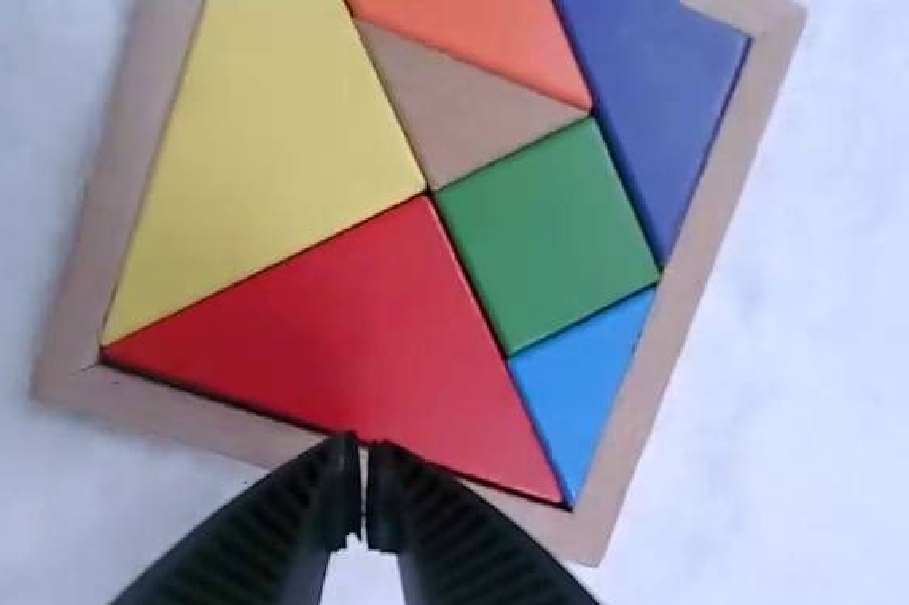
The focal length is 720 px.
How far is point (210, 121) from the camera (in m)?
0.144
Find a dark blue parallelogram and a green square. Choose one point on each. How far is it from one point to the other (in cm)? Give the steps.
Dark blue parallelogram: pixel (655, 96), depth ≈ 15.0 cm
Green square: pixel (543, 231), depth ≈ 15.0 cm
Difference across the image ≈ 3.6 cm
Depth difference = 15.0 - 15.0 = 0.0 cm
Distance = √(difference across the image² + depth difference²) = √(3.6² + 0.0²) = 3.6 cm
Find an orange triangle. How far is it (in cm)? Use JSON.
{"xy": [479, 34], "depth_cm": 14.6}
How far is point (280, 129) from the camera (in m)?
0.145
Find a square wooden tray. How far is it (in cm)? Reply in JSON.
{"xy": [113, 191], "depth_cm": 14.4}
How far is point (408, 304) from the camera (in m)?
0.150
